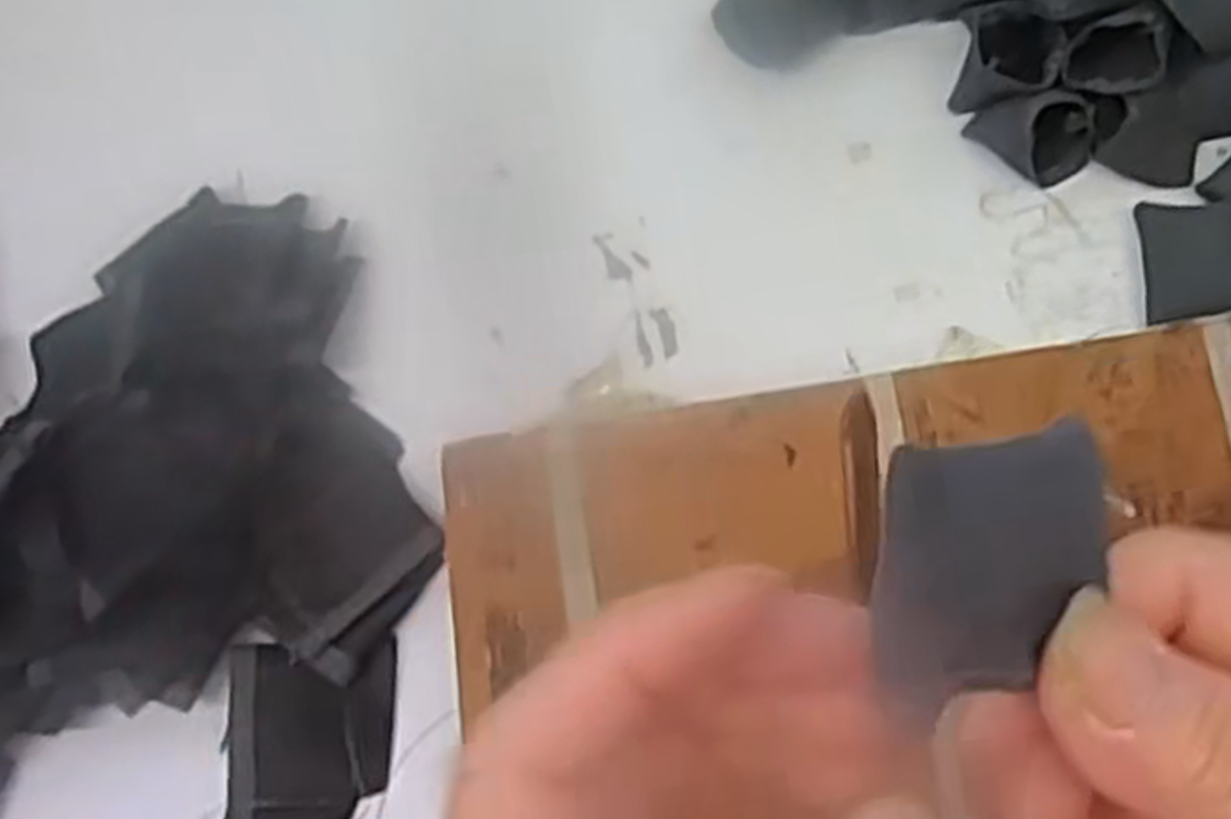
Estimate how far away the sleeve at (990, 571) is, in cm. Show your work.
Edges: (930, 447), (930, 722)
Actual size ≈ 3.5 cm
Size in pixels = 722 - 447 = 275 px
Focal length ≈ 1260 px
Depth = focal length × actual size / size in pixels = 1260 × 3.5 / 275 = 16.0 cm
